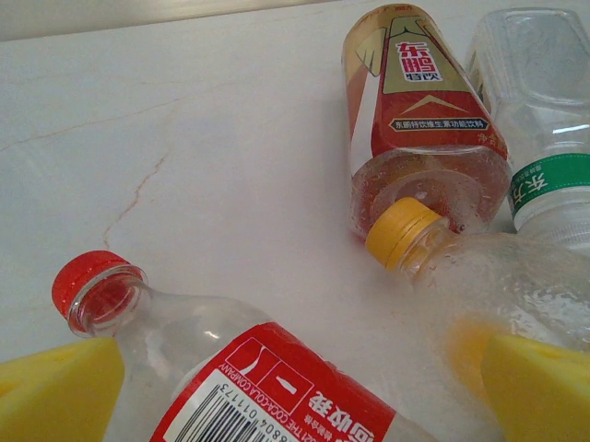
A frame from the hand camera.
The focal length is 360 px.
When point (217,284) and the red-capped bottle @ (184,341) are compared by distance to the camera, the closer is the red-capped bottle @ (184,341).
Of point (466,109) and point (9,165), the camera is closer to point (466,109).
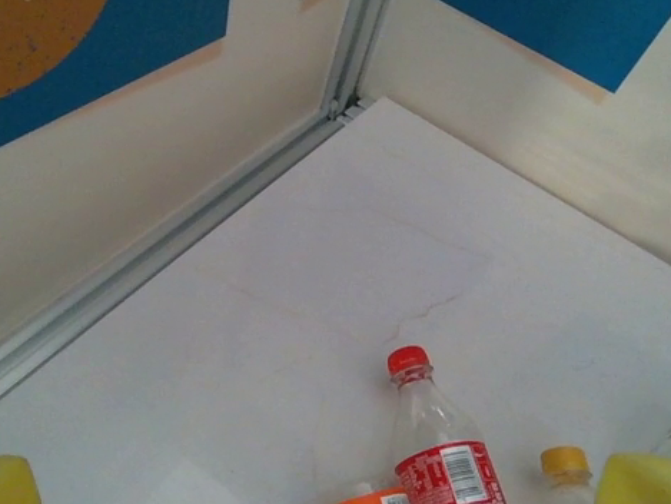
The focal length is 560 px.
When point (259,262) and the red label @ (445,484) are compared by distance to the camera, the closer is the red label @ (445,484).
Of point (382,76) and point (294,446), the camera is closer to point (294,446).
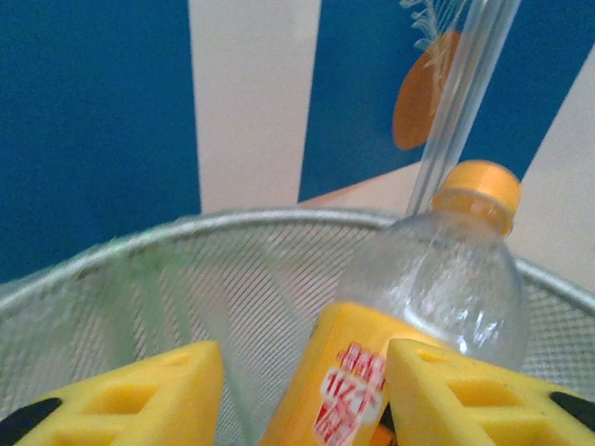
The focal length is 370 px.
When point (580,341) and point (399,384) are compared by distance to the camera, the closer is point (399,384).
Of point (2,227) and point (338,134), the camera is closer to point (2,227).
